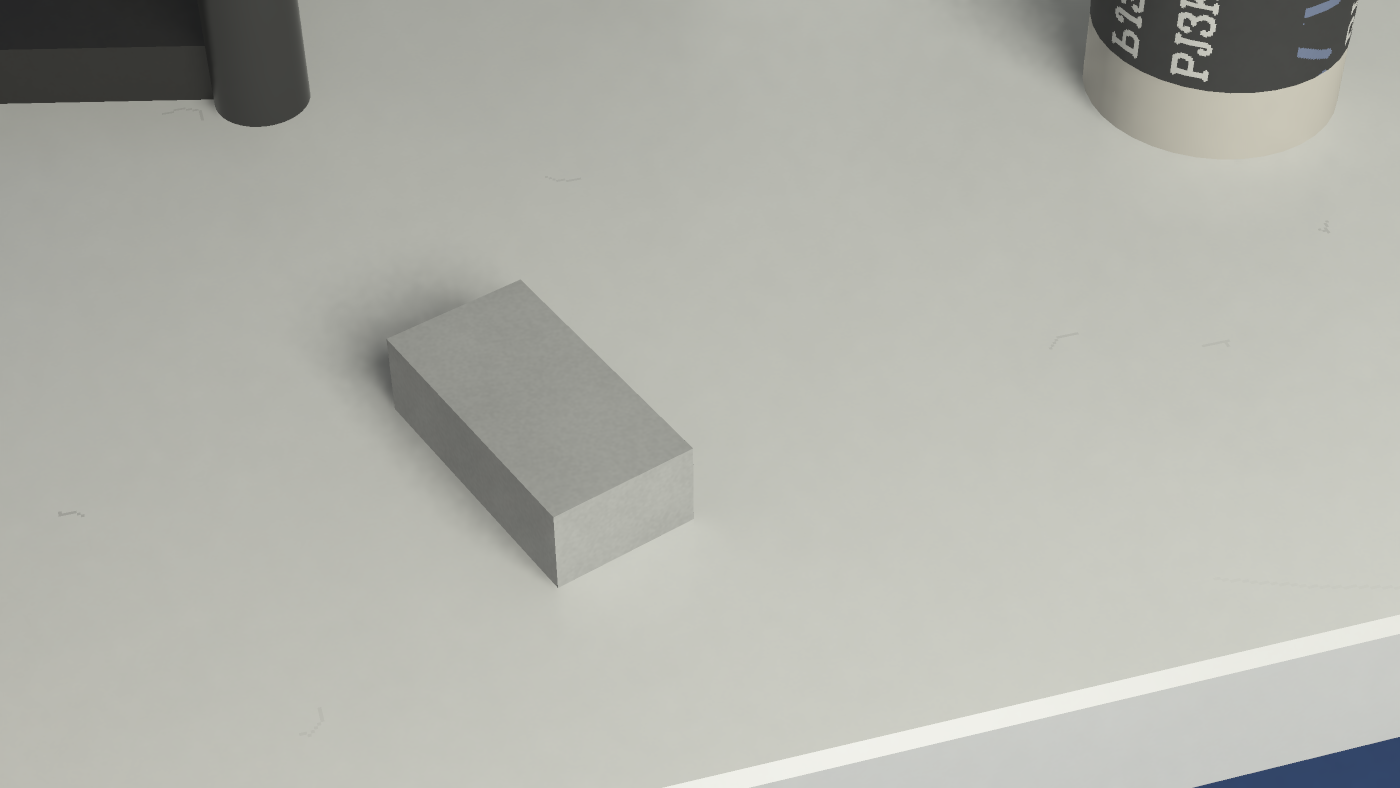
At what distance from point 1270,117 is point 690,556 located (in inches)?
5.76

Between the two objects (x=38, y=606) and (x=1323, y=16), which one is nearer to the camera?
(x=38, y=606)

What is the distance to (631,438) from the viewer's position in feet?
1.27

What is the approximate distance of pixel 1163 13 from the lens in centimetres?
44.8

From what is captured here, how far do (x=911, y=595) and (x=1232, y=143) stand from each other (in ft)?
0.42

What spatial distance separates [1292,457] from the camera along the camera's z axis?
406 mm

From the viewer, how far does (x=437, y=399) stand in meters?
0.40

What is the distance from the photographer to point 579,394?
395 mm

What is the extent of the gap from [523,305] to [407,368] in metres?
0.02

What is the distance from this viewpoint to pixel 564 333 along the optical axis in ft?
1.33

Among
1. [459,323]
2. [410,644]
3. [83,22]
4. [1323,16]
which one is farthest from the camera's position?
[83,22]

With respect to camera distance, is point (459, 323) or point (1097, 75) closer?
point (459, 323)

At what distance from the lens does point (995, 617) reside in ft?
1.25

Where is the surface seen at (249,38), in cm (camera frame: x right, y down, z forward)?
(-8.2, -6.5, 45.9)

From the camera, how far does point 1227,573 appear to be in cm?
38.7

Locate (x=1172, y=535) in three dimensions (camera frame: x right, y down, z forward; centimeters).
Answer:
(7.4, 2.2, 39.3)

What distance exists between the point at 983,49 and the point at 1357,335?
102mm

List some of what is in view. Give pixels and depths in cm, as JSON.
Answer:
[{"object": "block", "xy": [542, 431], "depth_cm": 38.9}]
